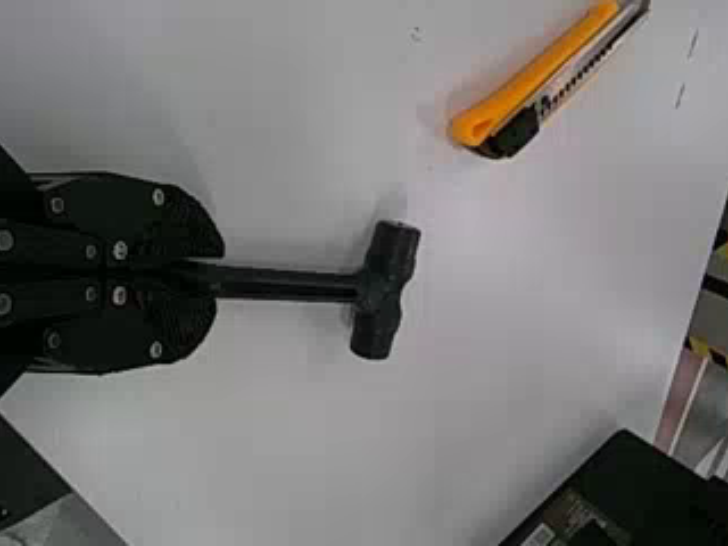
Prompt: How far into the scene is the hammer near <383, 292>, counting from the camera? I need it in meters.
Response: Somewhere near 0.242 meters.

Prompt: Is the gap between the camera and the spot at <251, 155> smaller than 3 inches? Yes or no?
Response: no

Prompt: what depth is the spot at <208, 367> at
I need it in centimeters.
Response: It's 22.4 centimeters away.

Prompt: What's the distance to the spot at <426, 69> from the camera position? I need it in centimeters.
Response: I'd say 22.0 centimeters.

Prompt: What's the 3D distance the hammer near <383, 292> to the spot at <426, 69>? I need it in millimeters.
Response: Approximately 105 millimeters.

